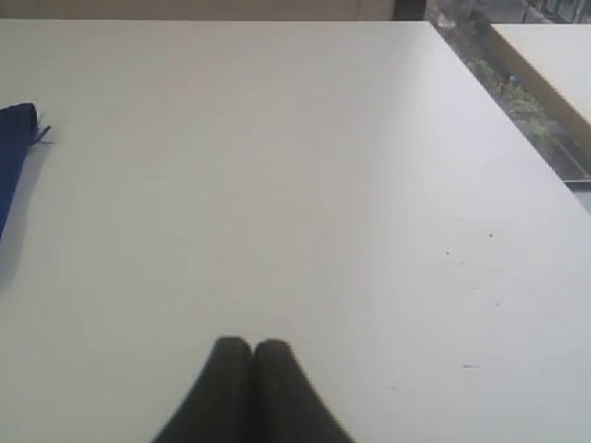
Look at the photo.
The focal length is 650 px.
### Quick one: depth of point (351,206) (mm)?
438 mm

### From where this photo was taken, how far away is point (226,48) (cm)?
64.3 cm

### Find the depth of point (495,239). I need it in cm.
41.9 cm

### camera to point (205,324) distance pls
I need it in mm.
344 mm

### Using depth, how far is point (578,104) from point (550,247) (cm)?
29.3 cm

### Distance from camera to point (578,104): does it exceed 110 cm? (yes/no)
No

